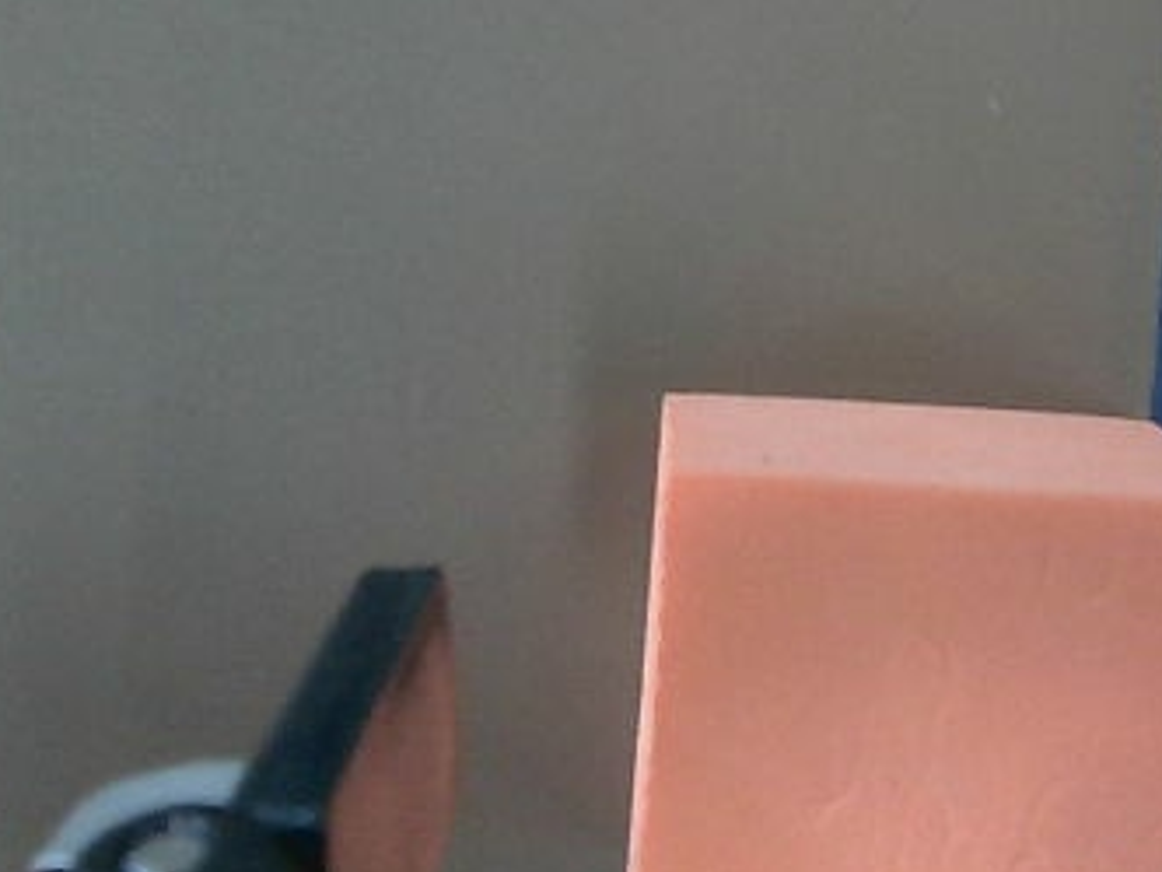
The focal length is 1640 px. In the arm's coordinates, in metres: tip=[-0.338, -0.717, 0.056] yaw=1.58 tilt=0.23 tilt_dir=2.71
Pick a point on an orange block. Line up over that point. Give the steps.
Orange block: pixel (967, 656)
Going straight down, the gripper lands at: (937, 612)
Error right in the picture ≈ 0.002 m
Error up in the picture ≈ -0.002 m
Picture right, in the arm's axes = (cos(yaw), sin(yaw)) = (cos(1.58), sin(1.58)) = (-0.009, 1.000)
Picture up, in the arm's axes = (-sin(yaw), cos(yaw)) = (-1.000, -0.009)
Move = error right × picture right + error up × picture up = 0.002 × (-0.009, 1.000) + (-0.002) × (-1.000, -0.009) = (0.002, 0.002) m
Goal = tip + move = (-0.338, -0.717) + (0.002, 0.002) = (-0.336, -0.715) m
Distance to move = √(0.002² + 0.002²) = 0.003 m
Lined up before moving (within 0.02 m)? 0.003 < 0.02, so yes
